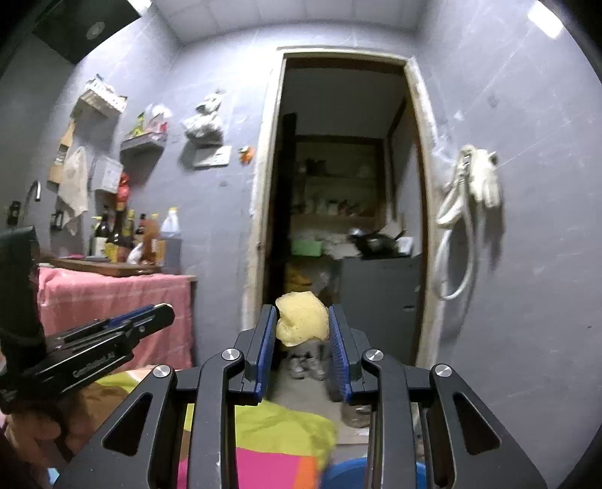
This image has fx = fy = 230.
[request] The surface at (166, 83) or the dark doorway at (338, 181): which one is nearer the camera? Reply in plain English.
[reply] From the camera's viewpoint, the closer of the surface at (166, 83) and the dark doorway at (338, 181) is the surface at (166, 83).
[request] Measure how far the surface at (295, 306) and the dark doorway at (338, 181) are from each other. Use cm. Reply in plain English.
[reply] A straight line from the surface at (295, 306) to the dark doorway at (338, 181) would be 216.4 cm long.
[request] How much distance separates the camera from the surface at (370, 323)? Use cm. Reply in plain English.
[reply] The surface at (370, 323) lies at roughly 113.3 cm from the camera.
